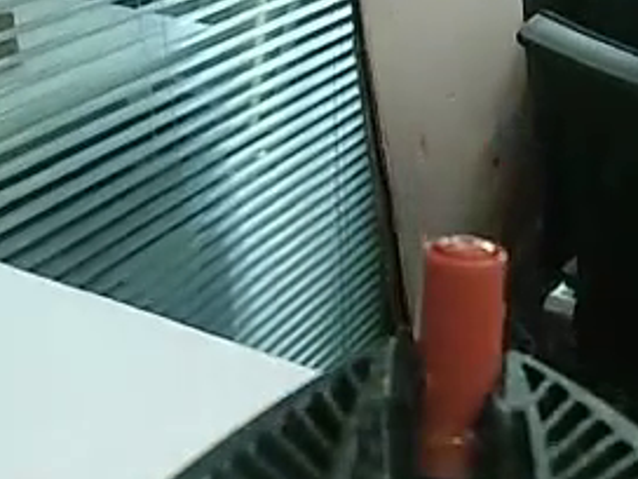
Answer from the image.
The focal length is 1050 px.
1. If I'm looking through this camera, how far away is the red cap at (x=465, y=313)?
12.5 cm
2. how far away is the red cap at (x=465, y=313) from pixel (x=611, y=322)
62.5 cm
3. So how far away from us is pixel (x=87, y=203) in this picture?
97.4 cm
4. Looking at this photo, what's the depth of pixel (x=55, y=245)?
95.6 cm
5. In terms of distance to the camera, which is greater: pixel (x=1, y=10) or pixel (x=611, y=322)?
Pixel (x=1, y=10)
